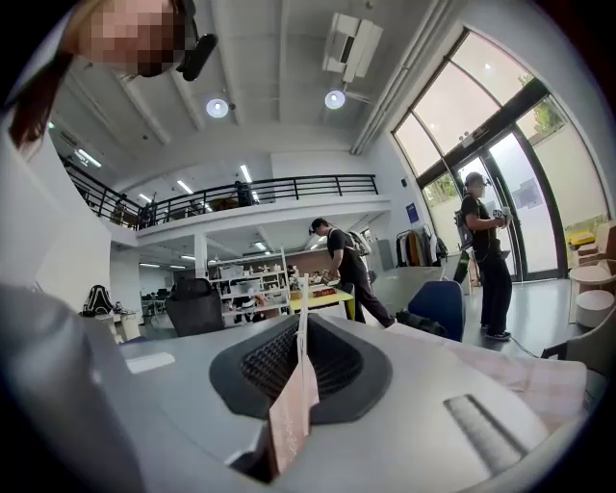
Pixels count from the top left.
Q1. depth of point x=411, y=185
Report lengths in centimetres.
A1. Its depth is about 304.8 cm.

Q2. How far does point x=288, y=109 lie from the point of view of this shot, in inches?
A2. Somewhere near 143.8 in.

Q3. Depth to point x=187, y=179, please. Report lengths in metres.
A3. I'd estimate 4.984 m.

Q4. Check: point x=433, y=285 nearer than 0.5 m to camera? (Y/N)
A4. N

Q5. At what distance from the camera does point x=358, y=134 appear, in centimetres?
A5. Around 440.4 cm.

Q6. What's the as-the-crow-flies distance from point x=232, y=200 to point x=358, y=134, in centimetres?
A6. Straight line: 491.7 cm.

